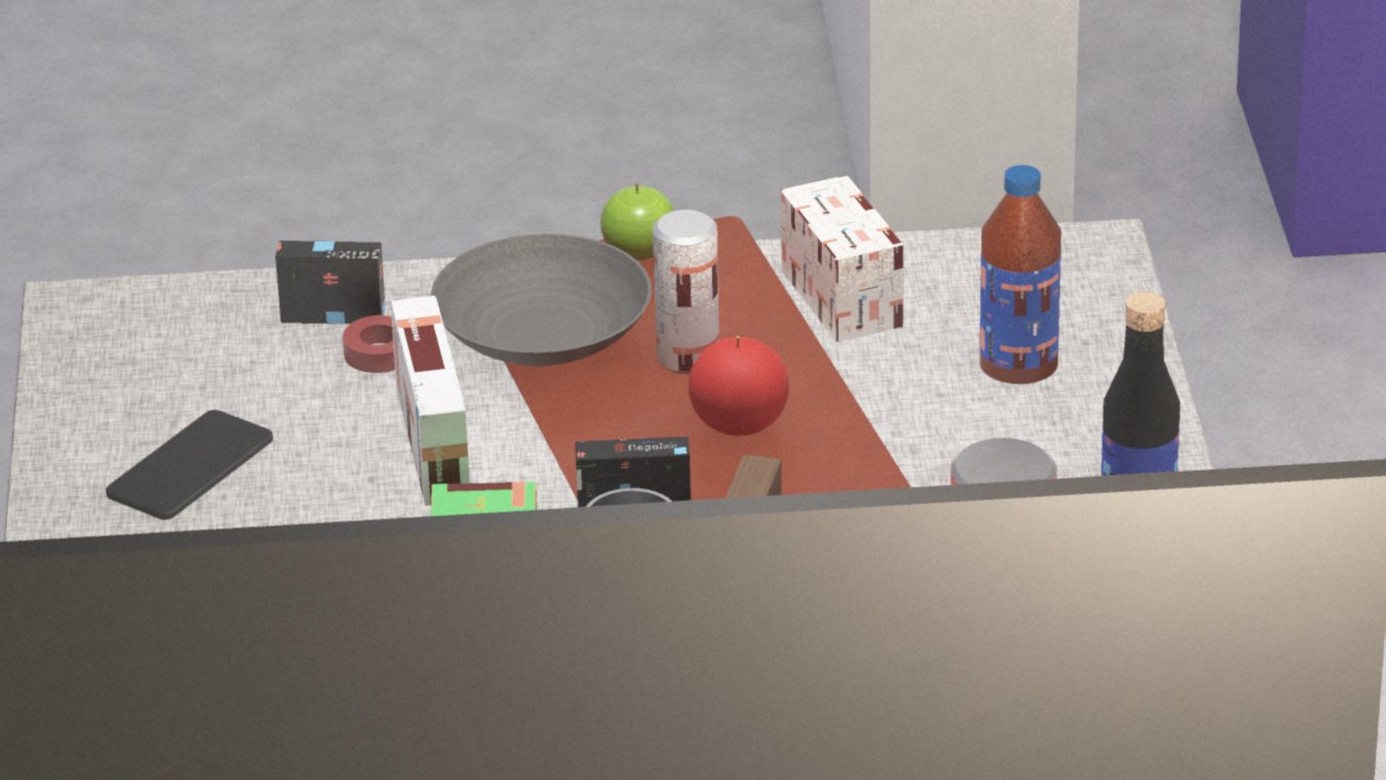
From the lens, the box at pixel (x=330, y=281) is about 4.1 m away.
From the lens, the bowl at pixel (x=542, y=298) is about 4.1 m away.
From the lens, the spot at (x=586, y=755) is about 3.3 m away.
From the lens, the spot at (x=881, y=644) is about 3.2 m away.
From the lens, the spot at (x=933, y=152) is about 5.7 m away.
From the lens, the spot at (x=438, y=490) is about 3.8 m away.
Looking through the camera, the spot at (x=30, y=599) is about 3.2 m away.
